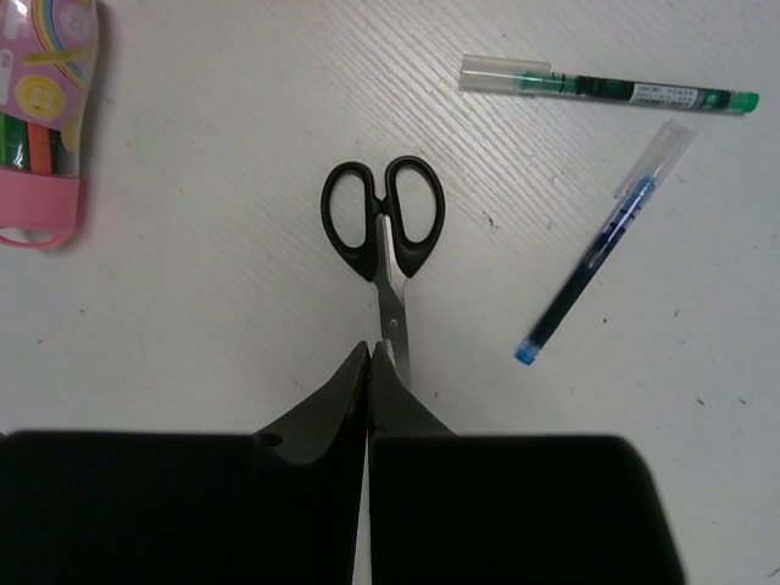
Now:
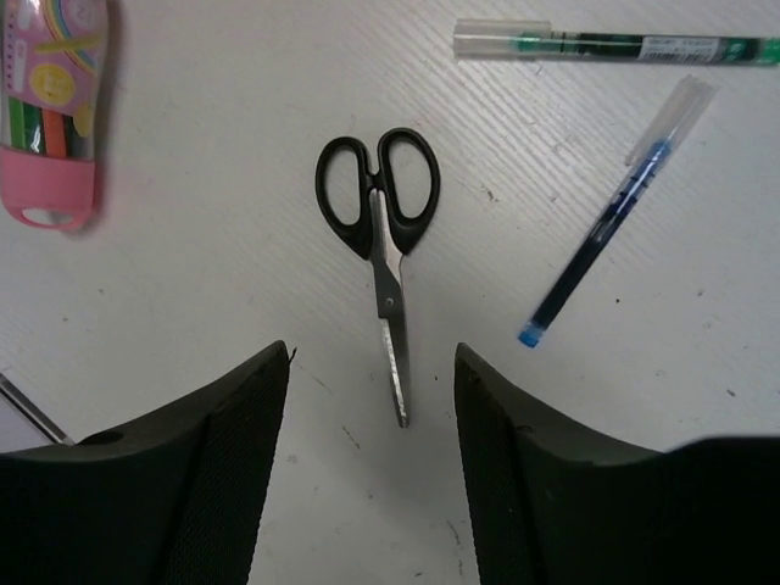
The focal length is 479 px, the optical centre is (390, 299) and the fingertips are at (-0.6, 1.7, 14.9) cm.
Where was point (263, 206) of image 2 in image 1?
[264, 227]
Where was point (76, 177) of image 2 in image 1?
[59, 194]
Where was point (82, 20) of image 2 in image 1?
[74, 30]
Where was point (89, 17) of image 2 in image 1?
[81, 28]
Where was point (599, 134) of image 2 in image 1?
[591, 168]
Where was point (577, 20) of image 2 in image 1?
[573, 62]
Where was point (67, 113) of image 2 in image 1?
[55, 128]
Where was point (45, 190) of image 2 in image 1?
[27, 208]
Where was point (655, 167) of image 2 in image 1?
[642, 201]
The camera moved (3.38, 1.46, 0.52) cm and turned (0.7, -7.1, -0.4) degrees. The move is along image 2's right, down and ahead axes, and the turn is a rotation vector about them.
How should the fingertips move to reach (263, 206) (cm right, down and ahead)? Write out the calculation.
In image 1: (264, 227)
Lens distortion: small
Without the rotation = (264, 227) rotated by (-0.7, 7.1, 0.4) degrees = (326, 234)
Disparity in x = 326 - 263 = 63 px
Pixels from centre = 326 - 390 = -64 px
Depth = (focal length * move right - pixels from centre * move ahead) / disparity = (479 * 3.38 - (-64) * 0.52) / 63 = (1619.02 - (-33.28)) / 63 = 1652.3 / 63 = 26.2 cm
Right of the camera = (x - centre x) * depth / focal length = (263 - 390) * 26.2 / 479 = -6.9 cm
Down from the camera = (y - centre y) * depth / focal length = (206 - 299) * 26.2 / 479 = -5.1 cm
Offset = (right, down, depth) - fingertips = (-6.9, -5.1, 26.2) - (-0.6, 1.7, 14.9) = (-6.3, -6.8, 11.3) cm
Is that point where the fingertips would close? no
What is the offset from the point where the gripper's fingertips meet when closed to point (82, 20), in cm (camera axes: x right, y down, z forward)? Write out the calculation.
In image 1: (74, 30)
Lens distortion: small
Without the rotation = (74, 30) rotated by (-0.7, 7.1, 0.4) degrees = (156, 54)
Disparity in x = 156 - 82 = 74 px
Pixels from centre = 156 - 390 = -234 px
Depth = (focal length * move right - pixels from centre * move ahead) / disparity = (479 * 3.38 - (-234) * 0.52) / 74 = (1619.02 - (-121.68)) / 74 = 1740.7 / 74 = 23.5 cm
Right of the camera ~ -15.3 cm
Down from the camera ~ -13.9 cm
Offset = (right, down, depth) - fingertips = (-15.3, -13.9, 23.5) - (-0.6, 1.7, 14.9) = (-14.7, -15.6, 8.6) cm
Is that point where the fingertips would close? no
